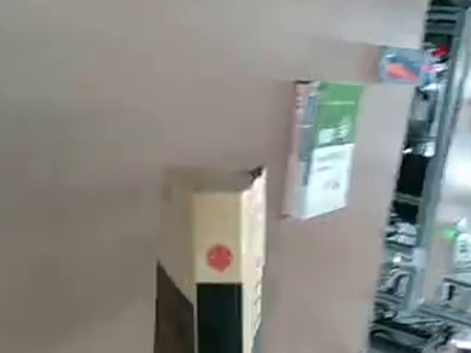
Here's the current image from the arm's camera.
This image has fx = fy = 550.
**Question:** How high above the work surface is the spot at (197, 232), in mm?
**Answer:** 362mm

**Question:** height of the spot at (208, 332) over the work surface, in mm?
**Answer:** 369mm

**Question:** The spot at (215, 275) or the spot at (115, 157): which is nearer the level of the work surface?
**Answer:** The spot at (115, 157)

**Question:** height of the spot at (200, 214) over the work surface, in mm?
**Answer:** 363mm

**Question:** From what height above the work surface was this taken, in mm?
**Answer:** 435mm

